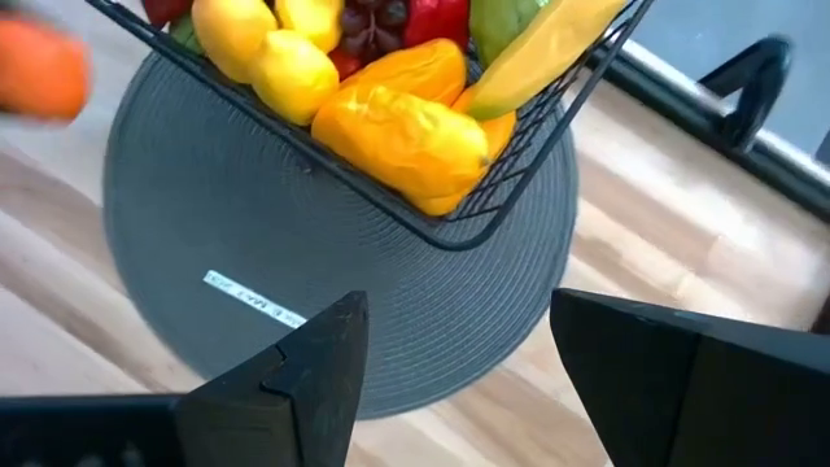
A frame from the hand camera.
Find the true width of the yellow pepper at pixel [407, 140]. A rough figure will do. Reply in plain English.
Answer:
Just about 0.05 m.
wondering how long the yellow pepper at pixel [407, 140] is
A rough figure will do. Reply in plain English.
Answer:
About 0.10 m, I think.
